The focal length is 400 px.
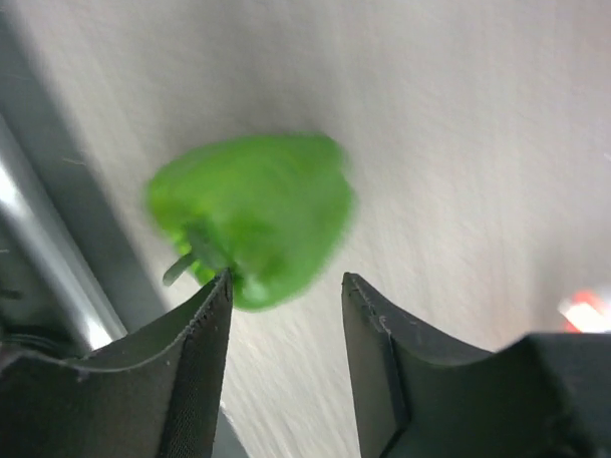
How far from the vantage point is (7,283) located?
0.208 m

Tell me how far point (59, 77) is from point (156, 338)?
160mm

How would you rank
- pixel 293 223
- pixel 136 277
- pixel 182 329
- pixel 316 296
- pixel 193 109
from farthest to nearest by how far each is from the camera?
1. pixel 316 296
2. pixel 136 277
3. pixel 193 109
4. pixel 293 223
5. pixel 182 329

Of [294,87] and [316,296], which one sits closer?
[294,87]

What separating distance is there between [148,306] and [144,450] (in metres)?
0.193

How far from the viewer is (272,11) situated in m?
0.193

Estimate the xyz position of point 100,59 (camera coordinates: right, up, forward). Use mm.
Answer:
(-97, 80, 183)

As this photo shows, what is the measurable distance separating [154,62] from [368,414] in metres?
0.180

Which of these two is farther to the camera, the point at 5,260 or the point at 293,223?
the point at 5,260

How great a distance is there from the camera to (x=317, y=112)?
0.216 metres

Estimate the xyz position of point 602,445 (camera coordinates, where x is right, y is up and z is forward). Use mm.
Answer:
(24, -17, 32)

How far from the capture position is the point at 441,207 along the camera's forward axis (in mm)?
255

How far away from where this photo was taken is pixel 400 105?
225mm

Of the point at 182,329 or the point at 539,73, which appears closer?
the point at 182,329

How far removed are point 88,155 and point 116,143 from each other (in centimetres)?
1.6

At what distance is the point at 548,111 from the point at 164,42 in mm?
229

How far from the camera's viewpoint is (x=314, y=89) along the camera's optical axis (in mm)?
211

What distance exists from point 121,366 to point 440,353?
0.185 ft

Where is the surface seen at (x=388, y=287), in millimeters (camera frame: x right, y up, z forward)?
(57, -40, 269)

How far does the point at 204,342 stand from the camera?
0.097 metres

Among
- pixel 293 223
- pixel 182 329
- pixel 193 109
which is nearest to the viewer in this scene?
pixel 182 329

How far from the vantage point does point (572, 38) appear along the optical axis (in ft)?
0.763

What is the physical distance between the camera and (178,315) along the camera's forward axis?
0.324ft
